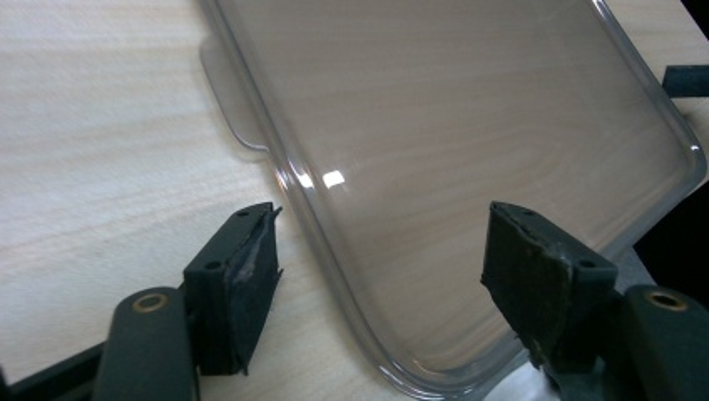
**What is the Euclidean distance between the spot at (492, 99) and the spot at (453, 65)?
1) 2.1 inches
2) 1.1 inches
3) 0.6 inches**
2) 1.1 inches

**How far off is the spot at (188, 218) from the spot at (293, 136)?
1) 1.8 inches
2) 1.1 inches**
1) 1.8 inches

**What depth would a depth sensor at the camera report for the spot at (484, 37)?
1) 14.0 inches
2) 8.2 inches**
2) 8.2 inches

